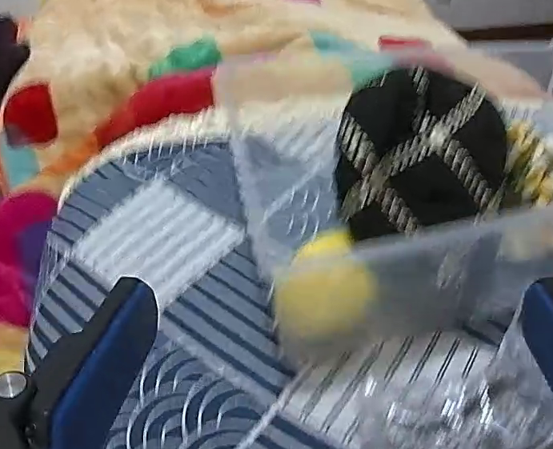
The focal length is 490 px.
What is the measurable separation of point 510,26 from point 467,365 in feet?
7.16

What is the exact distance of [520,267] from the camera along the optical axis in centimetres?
20.2

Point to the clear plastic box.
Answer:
[467,192]

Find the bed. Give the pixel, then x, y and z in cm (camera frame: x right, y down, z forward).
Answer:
(197, 272), at (-4.1, 2.5, 25.2)

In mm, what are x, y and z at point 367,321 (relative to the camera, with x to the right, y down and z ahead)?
(37, 41, 199)

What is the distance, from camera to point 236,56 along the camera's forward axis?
1.834ft

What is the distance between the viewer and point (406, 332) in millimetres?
215

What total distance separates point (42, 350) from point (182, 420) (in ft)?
0.28

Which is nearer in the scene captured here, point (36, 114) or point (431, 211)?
point (431, 211)

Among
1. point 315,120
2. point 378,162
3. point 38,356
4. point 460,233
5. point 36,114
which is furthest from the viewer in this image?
point 36,114

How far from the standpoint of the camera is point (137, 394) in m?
0.20

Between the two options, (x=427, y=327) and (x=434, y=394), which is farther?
(x=427, y=327)

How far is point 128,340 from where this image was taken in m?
0.10

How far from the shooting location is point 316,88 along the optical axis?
37.1cm

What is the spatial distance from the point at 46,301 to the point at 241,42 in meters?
0.42

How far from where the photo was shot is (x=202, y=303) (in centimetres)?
23.7

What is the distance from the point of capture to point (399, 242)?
0.17 metres

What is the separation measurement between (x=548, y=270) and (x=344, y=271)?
0.12 meters

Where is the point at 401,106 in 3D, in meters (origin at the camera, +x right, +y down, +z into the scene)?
(0.055, -0.052, 0.207)
